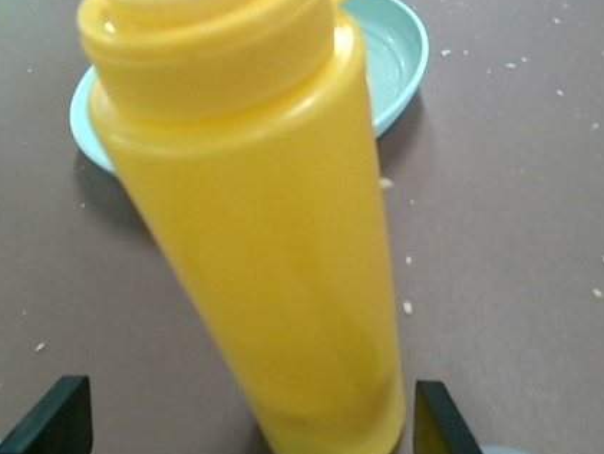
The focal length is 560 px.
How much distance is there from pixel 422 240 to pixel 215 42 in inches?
6.93

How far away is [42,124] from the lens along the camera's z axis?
0.34 metres

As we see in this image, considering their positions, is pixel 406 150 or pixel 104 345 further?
pixel 406 150

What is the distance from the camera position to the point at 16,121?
35.2cm

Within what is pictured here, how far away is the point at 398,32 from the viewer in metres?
0.31

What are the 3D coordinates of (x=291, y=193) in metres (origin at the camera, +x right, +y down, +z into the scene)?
(-0.002, -0.005, 0.087)

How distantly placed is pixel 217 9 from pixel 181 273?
54 millimetres

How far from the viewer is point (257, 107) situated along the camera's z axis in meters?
0.08

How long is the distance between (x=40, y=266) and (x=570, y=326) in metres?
0.23

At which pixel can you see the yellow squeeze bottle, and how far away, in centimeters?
(248, 233), 9.1 centimeters

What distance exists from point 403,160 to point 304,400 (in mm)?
159

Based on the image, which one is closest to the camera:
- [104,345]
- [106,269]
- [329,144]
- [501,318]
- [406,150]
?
[329,144]

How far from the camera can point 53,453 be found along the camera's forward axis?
5.11 inches

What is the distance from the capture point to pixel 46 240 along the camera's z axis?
27.0 centimetres

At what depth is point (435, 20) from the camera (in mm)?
351

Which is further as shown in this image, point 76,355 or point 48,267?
point 48,267

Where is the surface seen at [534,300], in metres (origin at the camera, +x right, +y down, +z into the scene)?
(0.085, 0.027, 0.205)

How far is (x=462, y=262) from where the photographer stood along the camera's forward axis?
8.74 inches
